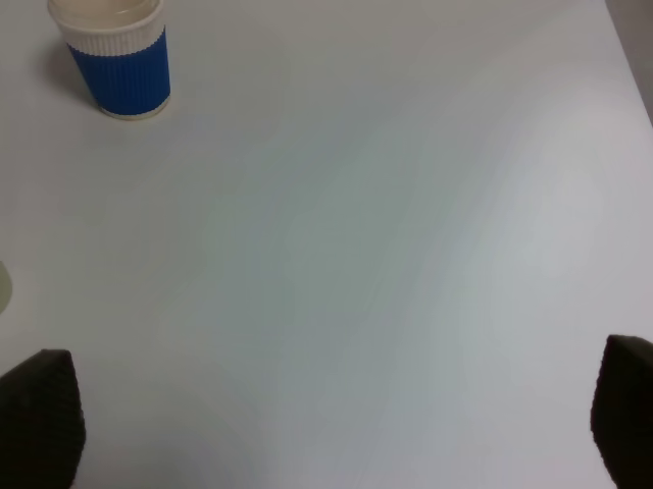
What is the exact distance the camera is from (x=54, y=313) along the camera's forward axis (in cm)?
38.1

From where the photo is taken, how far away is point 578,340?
0.392 metres

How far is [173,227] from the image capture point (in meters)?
0.427

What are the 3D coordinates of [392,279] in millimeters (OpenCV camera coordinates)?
(46, 21, 412)

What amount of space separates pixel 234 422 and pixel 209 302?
8.2 cm

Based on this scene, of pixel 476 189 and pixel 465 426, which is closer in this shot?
pixel 465 426

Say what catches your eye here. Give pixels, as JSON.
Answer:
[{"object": "blue band", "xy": [124, 82]}]

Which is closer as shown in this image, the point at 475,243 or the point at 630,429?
the point at 630,429

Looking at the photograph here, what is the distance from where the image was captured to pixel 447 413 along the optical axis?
35.8cm

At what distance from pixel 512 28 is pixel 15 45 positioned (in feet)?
1.484

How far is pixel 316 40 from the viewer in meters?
0.568

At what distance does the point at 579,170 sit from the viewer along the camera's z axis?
48.5cm

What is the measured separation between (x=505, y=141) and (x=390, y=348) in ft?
0.720

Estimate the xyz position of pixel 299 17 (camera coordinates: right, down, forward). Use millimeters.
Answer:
(-24, -219, 588)

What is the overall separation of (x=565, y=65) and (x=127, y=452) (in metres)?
0.488

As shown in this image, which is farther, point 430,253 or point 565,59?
point 565,59

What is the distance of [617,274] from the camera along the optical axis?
1.399ft

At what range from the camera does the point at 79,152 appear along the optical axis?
46.3 cm
